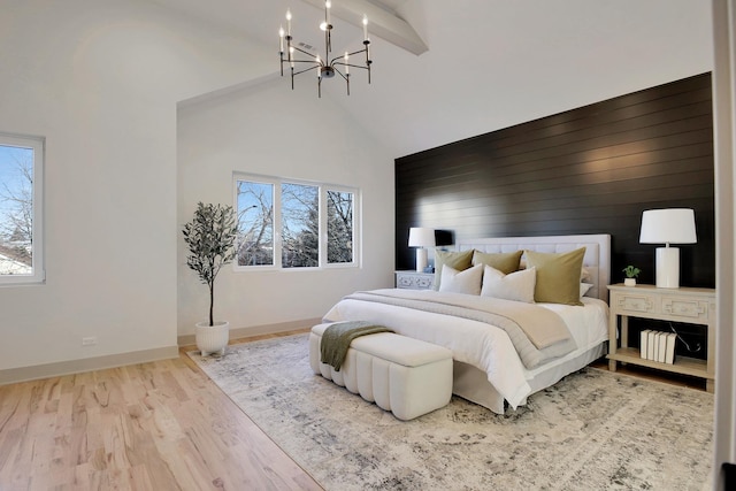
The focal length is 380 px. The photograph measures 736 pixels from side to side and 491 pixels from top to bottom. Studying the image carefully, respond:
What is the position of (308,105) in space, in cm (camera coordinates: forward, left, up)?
(539, 85, 201)

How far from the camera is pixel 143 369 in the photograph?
352 centimetres

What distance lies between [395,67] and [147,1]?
2689mm

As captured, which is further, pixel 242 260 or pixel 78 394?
pixel 242 260

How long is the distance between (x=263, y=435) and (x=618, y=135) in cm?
419

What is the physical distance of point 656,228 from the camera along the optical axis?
316 cm

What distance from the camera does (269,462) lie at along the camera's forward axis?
6.73 ft

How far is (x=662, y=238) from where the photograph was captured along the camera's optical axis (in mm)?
3107

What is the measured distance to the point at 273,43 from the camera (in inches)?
176

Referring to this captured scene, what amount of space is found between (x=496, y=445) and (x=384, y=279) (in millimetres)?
4182

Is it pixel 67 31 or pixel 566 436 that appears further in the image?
pixel 67 31

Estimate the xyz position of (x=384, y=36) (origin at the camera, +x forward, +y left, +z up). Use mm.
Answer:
(3857, -171, 2147)

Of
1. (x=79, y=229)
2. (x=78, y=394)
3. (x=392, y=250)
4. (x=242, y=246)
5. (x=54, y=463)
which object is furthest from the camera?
(x=392, y=250)

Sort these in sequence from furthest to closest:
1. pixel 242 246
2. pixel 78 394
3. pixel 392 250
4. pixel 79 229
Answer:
pixel 392 250
pixel 242 246
pixel 79 229
pixel 78 394

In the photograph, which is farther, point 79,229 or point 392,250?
point 392,250

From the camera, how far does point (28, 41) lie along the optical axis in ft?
10.7

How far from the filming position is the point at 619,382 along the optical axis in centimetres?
317

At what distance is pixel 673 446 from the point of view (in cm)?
217

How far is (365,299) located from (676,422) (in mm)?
2520

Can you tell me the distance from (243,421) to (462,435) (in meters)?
1.43

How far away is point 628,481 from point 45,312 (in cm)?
444

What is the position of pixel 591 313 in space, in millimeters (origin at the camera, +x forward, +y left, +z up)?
(3350, -1993, -605)

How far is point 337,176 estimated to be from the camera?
224 inches
